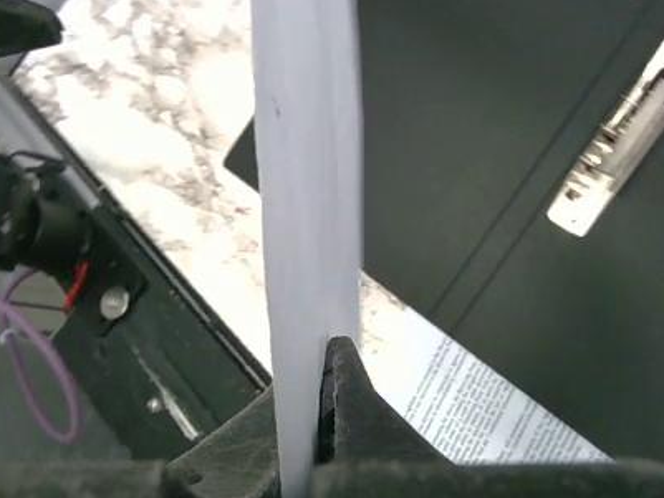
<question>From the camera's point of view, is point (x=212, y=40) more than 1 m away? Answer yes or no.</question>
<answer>no</answer>
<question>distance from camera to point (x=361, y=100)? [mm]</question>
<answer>about 519 mm</answer>
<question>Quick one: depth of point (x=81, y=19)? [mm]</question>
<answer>about 706 mm</answer>
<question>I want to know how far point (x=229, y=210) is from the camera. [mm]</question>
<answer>about 554 mm</answer>
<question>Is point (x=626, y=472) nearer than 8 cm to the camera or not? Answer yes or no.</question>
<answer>yes</answer>
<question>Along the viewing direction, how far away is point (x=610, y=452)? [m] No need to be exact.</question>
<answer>about 0.38 m</answer>
